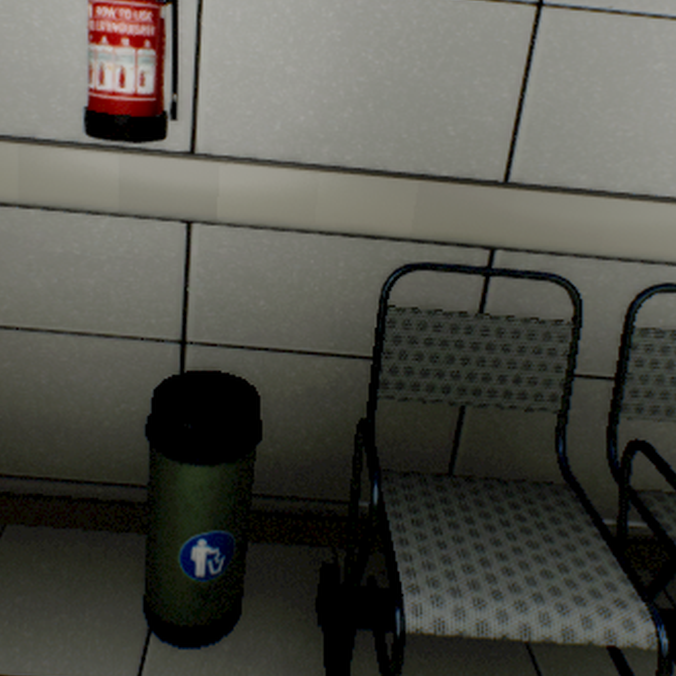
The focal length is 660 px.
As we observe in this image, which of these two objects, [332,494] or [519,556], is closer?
[519,556]

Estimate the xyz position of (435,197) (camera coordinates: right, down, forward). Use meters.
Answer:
(0.24, -0.36, 1.65)

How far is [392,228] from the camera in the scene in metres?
1.68

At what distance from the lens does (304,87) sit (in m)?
1.55

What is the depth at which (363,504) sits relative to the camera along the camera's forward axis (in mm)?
1649

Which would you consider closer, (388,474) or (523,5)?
(523,5)

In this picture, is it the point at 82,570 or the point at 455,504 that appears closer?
the point at 455,504

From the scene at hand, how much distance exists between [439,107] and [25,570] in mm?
1692

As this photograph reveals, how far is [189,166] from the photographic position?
157 centimetres

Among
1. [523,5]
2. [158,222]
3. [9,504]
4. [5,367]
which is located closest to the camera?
[523,5]

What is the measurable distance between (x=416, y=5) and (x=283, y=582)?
161 centimetres

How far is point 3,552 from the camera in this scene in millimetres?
1944

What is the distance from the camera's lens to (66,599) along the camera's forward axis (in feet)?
6.04

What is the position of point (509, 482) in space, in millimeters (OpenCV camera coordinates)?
(426, 348, 1777)

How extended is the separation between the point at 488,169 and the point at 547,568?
932mm

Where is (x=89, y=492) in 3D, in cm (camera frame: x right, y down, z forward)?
(-76, 45, 203)

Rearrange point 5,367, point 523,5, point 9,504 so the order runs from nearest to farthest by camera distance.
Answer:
1. point 523,5
2. point 5,367
3. point 9,504

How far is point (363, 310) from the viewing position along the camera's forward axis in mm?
1831

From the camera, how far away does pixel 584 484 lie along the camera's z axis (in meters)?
2.14

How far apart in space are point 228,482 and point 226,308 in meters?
0.47

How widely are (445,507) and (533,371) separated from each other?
45 centimetres

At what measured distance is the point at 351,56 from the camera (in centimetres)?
153

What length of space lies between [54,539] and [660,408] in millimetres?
1768
